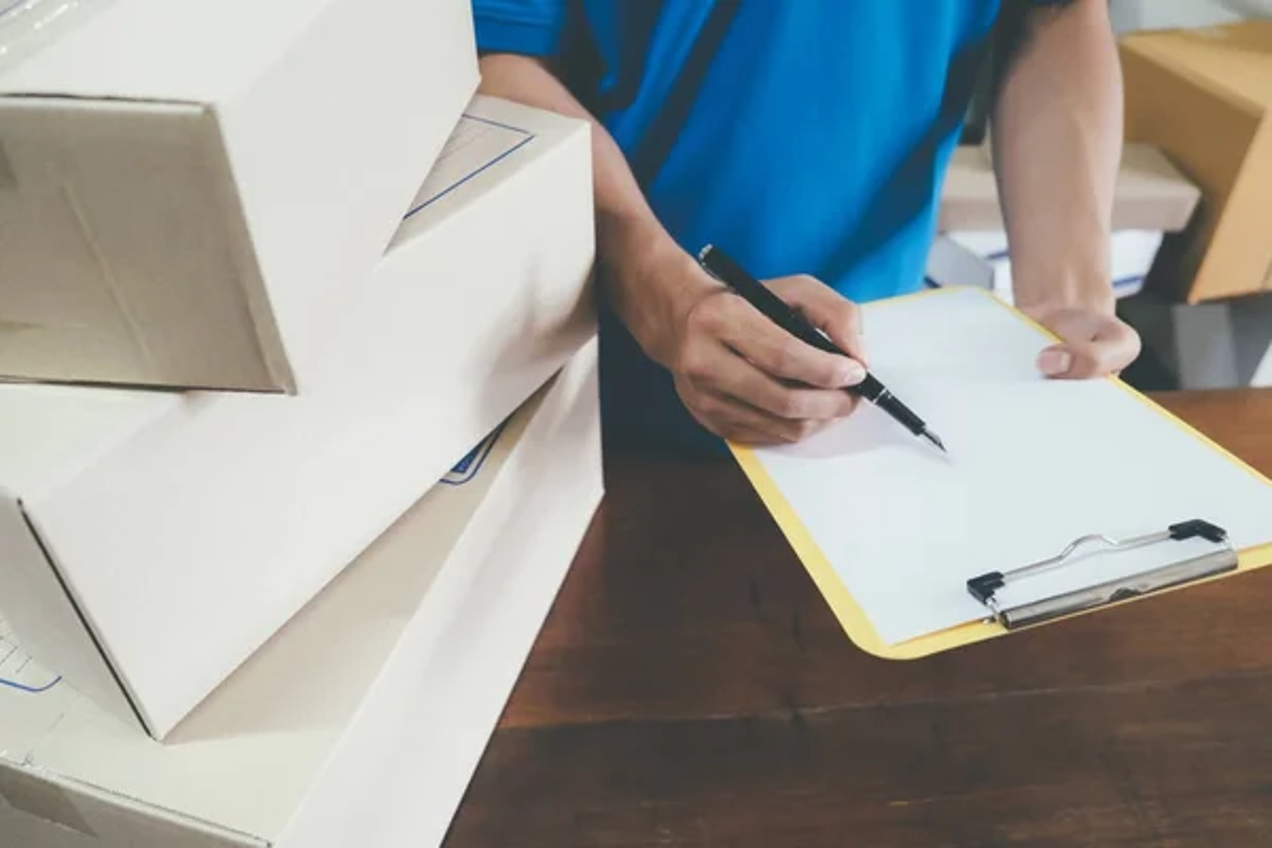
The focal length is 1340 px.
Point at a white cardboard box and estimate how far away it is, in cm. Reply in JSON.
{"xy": [997, 261], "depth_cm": 131.1}
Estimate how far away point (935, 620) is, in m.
0.624
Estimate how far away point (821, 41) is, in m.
0.802
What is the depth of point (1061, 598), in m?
0.623
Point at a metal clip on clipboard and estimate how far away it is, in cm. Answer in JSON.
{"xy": [1107, 588], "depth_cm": 62.6}
